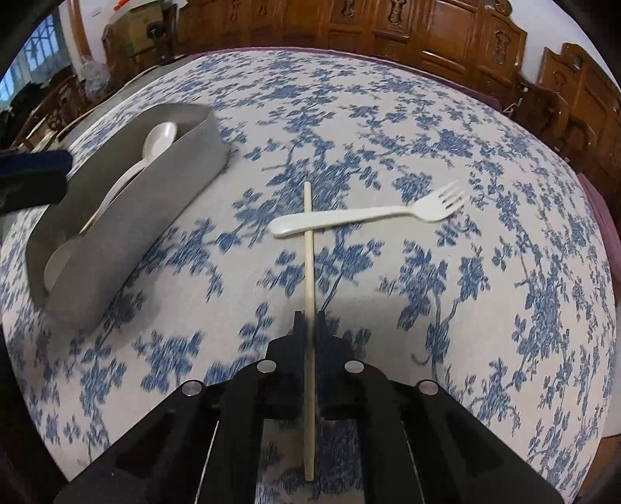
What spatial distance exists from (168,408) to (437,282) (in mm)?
157

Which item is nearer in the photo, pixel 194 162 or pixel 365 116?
pixel 194 162

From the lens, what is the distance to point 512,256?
0.149 meters

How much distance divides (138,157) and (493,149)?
1.458ft

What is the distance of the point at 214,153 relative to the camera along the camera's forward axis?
170 mm

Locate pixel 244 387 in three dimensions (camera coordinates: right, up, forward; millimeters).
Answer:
(-21, -40, 67)

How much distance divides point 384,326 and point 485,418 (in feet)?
0.325

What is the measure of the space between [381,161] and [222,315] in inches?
6.99

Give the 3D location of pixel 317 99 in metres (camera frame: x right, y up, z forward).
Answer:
(0.011, 0.210, 0.257)

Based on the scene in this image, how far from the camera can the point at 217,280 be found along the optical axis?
143 millimetres

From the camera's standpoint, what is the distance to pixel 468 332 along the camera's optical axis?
0.123 meters

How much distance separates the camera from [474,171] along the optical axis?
196mm

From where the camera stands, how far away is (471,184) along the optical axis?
0.186 meters

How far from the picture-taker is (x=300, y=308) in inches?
5.27

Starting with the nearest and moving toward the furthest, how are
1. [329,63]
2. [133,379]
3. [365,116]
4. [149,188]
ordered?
[133,379]
[149,188]
[365,116]
[329,63]

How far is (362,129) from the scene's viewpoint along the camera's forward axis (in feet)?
0.722

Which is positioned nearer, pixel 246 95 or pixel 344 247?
pixel 344 247

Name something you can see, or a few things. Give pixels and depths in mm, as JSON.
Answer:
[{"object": "tray", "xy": [128, 232], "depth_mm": 129}, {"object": "white plastic fork", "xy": [372, 215], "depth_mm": 162}, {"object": "pale chopstick", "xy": [309, 279], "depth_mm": 142}]
